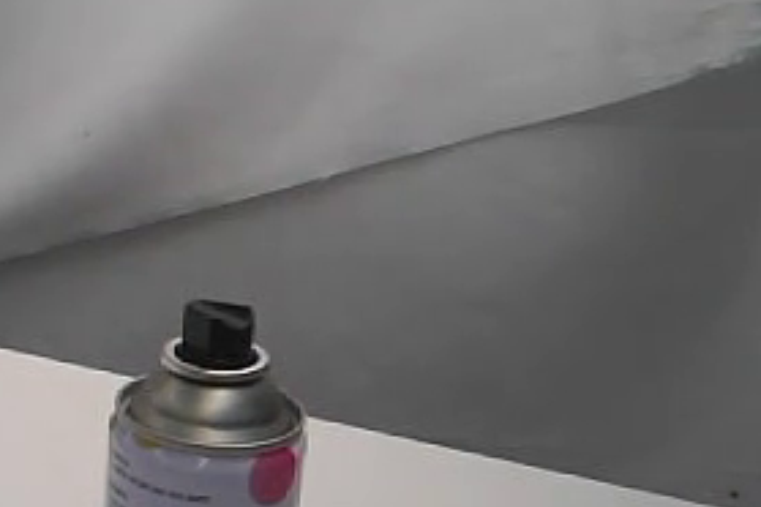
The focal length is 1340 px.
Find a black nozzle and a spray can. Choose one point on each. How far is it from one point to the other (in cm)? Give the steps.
Black nozzle: pixel (216, 325), depth ~ 39.5 cm
Spray can: pixel (203, 434), depth ~ 38.5 cm
Difference in the image plane ~ 3.2 cm
Depth difference = 39.5 - 38.5 = 1.0 cm
Total distance = sqrt(difference in the image plane**2 + depth difference**2) = sqrt(3.2**2 + 1.0**2) = 3.4 cm
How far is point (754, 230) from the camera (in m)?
0.913
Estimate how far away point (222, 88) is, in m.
0.969
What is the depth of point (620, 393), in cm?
98.4
